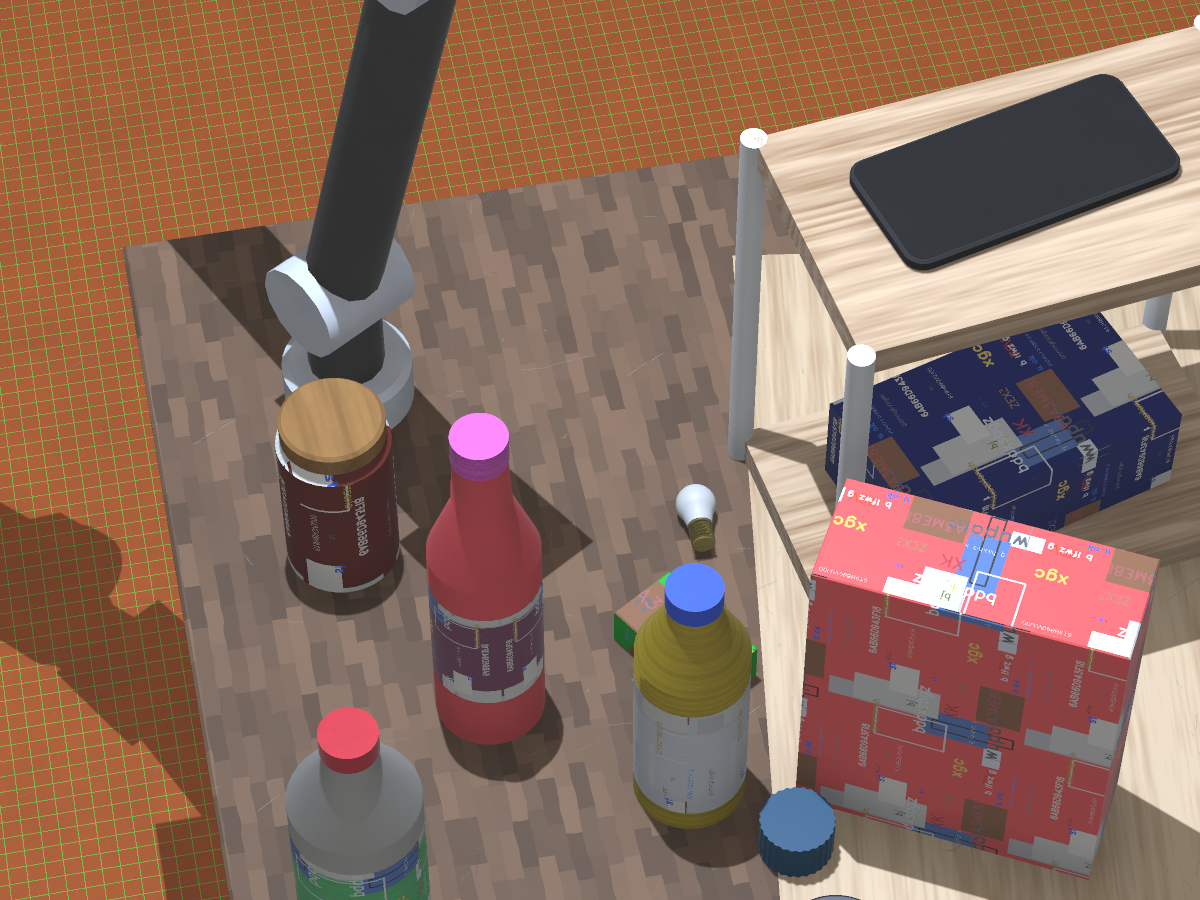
depth at the bulb at (698, 515) ... 2.12 m
sensor-to-box at (1022, 426) distance ... 2.08 m
the phone at (1013, 171) depth estimate ... 1.93 m
camera depth of the cap at (796, 832) ... 1.98 m
the box at (1022, 426) distance from the cap at (796, 832) ... 0.27 m
point (349, 557) to the bulb at (698, 515) dist ... 0.20 m
